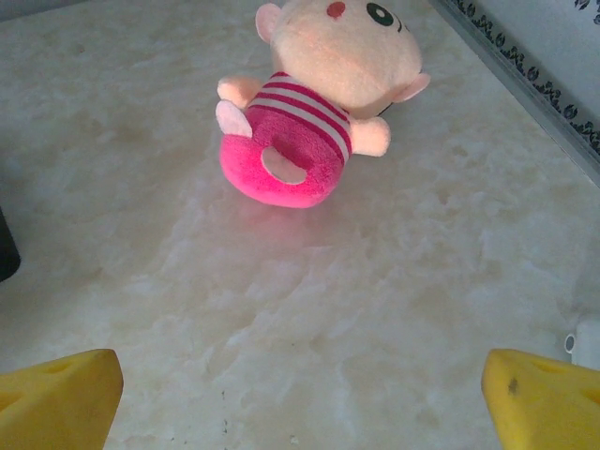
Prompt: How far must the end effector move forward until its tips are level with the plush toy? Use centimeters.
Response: 20 centimetres.

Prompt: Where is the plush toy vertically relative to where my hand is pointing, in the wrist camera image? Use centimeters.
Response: Up: 7 centimetres.

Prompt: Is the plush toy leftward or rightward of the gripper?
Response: Right.

